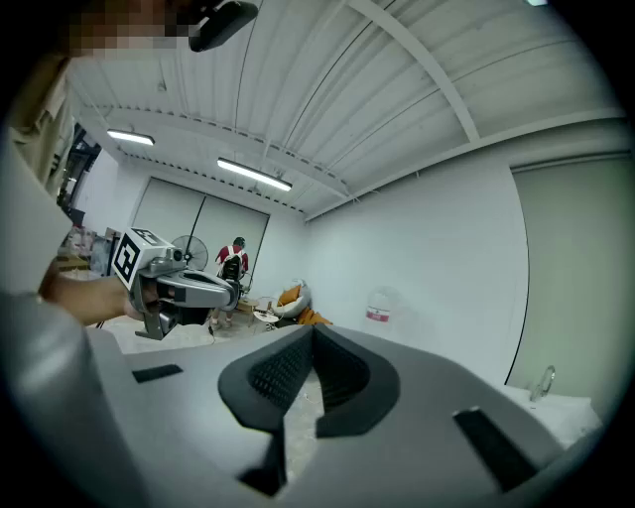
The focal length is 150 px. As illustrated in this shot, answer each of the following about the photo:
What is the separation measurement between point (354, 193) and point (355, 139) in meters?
0.888

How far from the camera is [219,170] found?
103.02 inches

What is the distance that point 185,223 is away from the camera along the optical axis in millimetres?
2984

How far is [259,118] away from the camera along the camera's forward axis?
4.399ft

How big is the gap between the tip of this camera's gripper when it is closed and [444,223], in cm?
159.3

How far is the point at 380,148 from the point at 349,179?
2.573 ft

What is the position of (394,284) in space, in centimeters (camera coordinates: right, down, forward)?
(79.2, 33.4, 149.3)

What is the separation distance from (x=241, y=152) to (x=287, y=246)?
259.8cm

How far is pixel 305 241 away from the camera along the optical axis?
4.206 m

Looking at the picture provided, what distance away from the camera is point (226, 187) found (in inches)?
128.95

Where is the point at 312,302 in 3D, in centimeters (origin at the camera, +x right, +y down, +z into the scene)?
(-17.0, 99.1, 293.4)

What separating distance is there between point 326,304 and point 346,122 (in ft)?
8.382

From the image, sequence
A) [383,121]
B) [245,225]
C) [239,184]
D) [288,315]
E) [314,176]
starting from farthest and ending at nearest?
[245,225] > [239,184] > [288,315] > [314,176] > [383,121]

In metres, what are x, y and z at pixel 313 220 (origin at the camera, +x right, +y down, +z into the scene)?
(-0.207, -0.904, 4.111)

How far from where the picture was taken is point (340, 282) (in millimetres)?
2319

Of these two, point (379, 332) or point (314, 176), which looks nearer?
point (379, 332)

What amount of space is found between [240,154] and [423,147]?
8.583 feet

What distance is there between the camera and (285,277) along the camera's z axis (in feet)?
12.868

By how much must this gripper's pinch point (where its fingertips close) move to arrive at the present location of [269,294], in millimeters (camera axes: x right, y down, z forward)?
(-1330, 1023, 3621)

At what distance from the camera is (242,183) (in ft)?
10.192

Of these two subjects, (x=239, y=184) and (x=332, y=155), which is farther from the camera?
(x=239, y=184)

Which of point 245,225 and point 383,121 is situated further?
point 245,225

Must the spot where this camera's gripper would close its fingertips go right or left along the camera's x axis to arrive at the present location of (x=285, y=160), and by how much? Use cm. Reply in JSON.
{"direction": "left", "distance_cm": 49.9}

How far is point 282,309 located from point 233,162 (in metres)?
2.571

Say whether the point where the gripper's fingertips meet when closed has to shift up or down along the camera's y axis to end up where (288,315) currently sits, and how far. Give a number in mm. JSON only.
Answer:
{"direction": "down", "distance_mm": 1077}

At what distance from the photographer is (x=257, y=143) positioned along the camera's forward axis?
5.647 ft

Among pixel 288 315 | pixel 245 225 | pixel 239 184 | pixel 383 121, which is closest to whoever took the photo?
pixel 383 121
